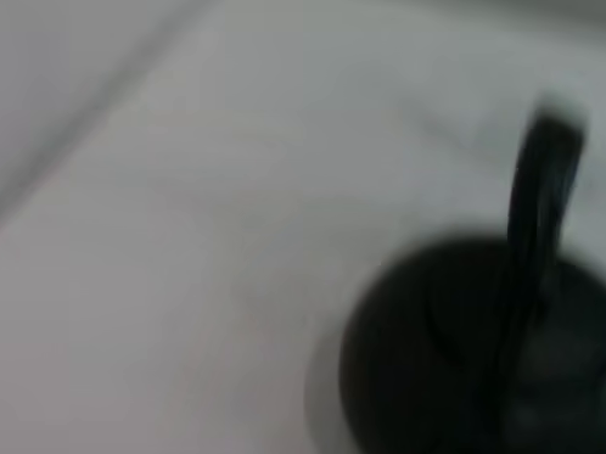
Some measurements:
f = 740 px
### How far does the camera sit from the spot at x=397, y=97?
Somewhere near 476 millimetres.

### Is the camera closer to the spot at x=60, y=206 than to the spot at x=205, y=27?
yes

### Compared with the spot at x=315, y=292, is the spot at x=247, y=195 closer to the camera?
no

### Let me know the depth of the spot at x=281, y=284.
Around 362 millimetres.

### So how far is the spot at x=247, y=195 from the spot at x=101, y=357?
About 125 millimetres apart.

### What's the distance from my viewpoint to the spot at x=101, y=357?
About 336 millimetres from the camera.

